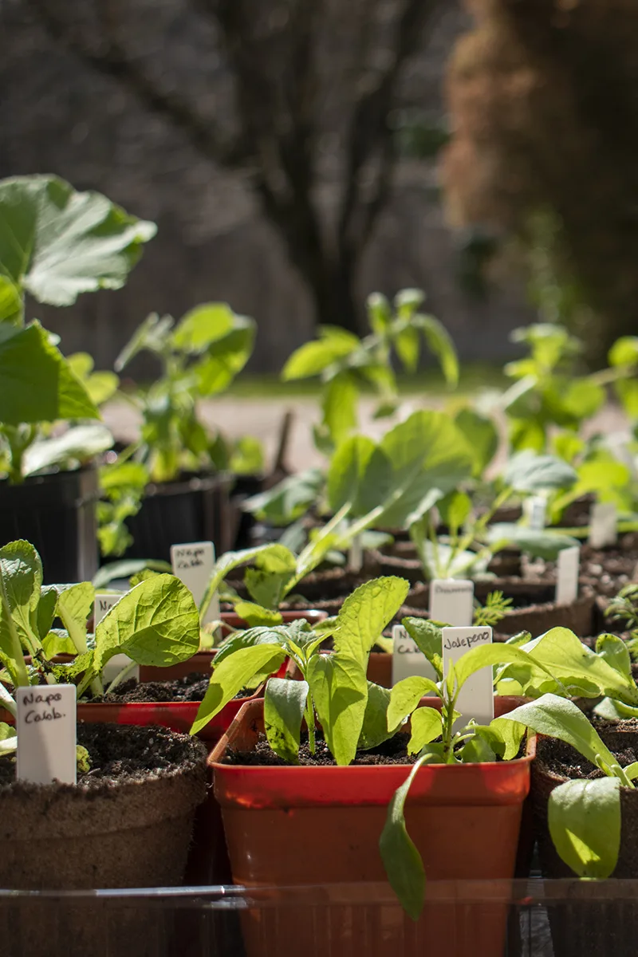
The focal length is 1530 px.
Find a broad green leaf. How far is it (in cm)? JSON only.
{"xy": [403, 851], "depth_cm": 41.7}
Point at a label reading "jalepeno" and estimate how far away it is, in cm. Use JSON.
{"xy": [478, 681], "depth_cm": 47.9}
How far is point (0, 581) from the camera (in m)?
0.469
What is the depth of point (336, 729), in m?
0.450
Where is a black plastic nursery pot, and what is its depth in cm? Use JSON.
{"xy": [183, 516], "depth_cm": 85.4}
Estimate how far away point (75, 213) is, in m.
0.601
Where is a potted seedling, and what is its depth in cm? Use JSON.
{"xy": [180, 431], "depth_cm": 88.1}
